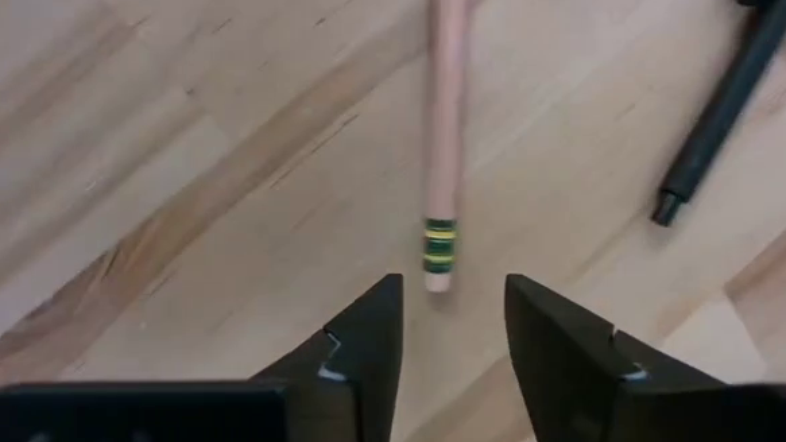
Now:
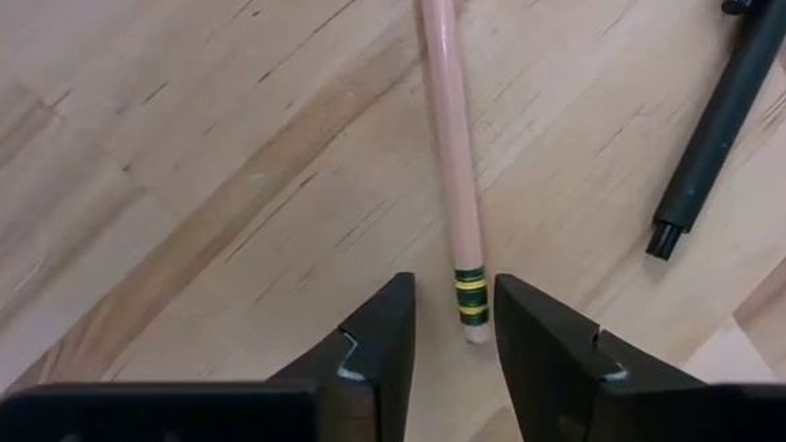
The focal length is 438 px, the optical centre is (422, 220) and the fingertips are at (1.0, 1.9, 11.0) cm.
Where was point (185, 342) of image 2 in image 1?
[226, 260]
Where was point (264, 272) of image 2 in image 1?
[305, 201]
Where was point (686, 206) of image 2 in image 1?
[690, 178]
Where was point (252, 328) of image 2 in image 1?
[289, 251]
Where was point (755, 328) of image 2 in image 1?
[743, 302]
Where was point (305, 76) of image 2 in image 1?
[355, 26]
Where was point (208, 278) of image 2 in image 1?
[255, 199]
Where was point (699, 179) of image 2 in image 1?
[703, 155]
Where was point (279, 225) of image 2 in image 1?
[322, 158]
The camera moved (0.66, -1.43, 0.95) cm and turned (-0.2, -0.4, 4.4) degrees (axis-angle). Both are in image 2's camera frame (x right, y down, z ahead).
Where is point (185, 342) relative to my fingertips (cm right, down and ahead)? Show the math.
Same point in image 1: (226, 260)
Lens distortion: small
Corrected for the turn = (226, 260) rotated by (0.2, 0.4, -4.4) degrees = (233, 273)
Disparity in y = 273 - 342 = -69 px
Pixels from centre = 273 - 220 = 53 px
Depth = (focal length · move down - pixels from centre · move ahead) / disparity = (438 · (-1.43) - 53 · 0.95) / (-69) = (-626.34 - 50.35) / (-69) = -676.69 / (-69) = 9.8 cm
Right of the camera = (x - centre x) · depth / focal length = (185 - 422) · 9.8 / 438 = -5.3 cm
Down from the camera = (y - centre y) · depth / focal length = (342 - 220) · 9.8 / 438 = 2.7 cm
Offset = (right, down, depth) - fingertips = (-5.3, 2.7, 9.8) - (1.0, 1.9, 11.0) = (-6.3, 0.8, -1.2) cm
If I closed now, would that point be between the fingertips? no
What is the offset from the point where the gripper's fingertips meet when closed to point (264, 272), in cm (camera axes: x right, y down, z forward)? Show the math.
Same point in image 1: (305, 201)
Lens distortion: small
Corrected for the turn = (305, 201) rotated by (0.2, 0.4, -4.4) degrees = (307, 208)
Disparity in y = 208 - 272 = -64 px
Pixels from centre = 208 - 220 = -12 px
Depth = (focal length · move down - pixels from centre · move ahead) / disparity = (438 · (-1.43) - (-12) · 0.95) / (-64) = (-626.34 - (-11.4)) / (-64) = -614.94 / (-64) = 9.6 cm
Right of the camera = (x - centre x) · depth / focal length = (264 - 422) · 9.6 / 438 = -3.5 cm
Down from the camera = (y - centre y) · depth / focal length = (272 - 220) · 9.6 / 438 = 1.1 cm
Offset = (right, down, depth) - fingertips = (-3.5, 1.1, 9.6) - (1.0, 1.9, 11.0) = (-4.5, -0.8, -1.4) cm
If I closed now, would that point be between the fingertips? maybe
